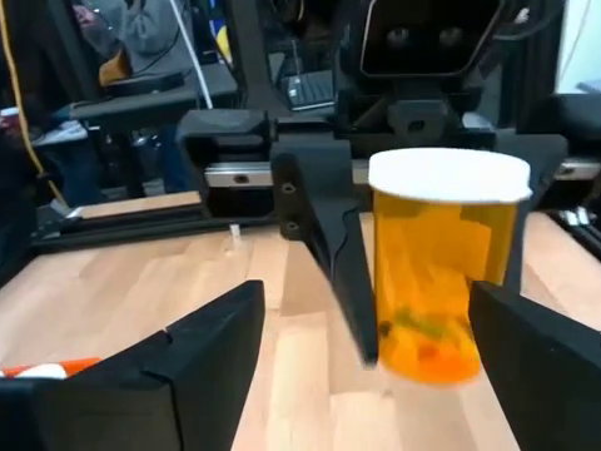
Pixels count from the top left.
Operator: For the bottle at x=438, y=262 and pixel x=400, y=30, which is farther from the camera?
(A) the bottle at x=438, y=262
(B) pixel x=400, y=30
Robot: B
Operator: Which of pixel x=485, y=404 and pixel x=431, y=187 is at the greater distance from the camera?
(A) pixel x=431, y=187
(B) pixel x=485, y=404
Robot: B
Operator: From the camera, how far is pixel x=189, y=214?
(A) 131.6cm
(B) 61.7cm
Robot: B
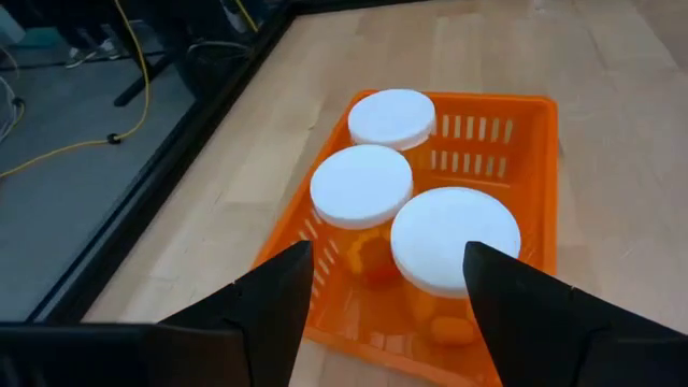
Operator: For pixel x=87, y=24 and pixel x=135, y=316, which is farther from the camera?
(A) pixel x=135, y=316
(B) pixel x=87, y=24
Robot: B
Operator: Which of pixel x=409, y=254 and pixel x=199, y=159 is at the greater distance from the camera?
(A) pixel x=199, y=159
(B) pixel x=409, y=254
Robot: A
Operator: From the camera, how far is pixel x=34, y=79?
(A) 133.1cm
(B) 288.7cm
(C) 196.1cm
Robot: B
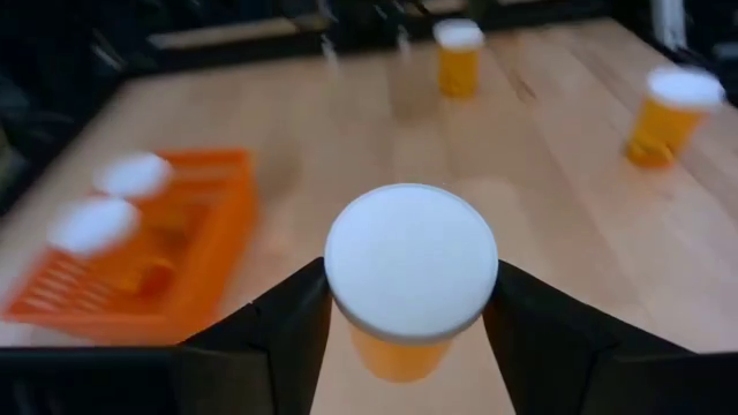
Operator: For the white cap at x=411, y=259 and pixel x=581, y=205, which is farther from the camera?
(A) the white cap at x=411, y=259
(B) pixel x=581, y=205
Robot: B
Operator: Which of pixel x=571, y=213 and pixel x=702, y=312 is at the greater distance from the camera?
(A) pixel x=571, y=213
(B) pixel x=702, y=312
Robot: A
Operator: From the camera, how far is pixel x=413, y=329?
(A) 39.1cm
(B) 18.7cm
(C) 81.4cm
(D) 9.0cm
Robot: D
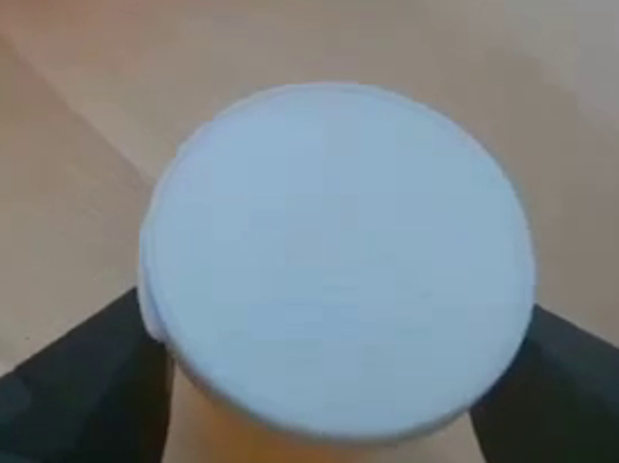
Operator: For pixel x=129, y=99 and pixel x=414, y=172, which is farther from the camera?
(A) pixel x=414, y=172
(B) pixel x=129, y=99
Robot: B
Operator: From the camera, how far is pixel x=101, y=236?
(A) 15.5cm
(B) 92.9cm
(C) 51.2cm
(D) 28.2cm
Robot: A
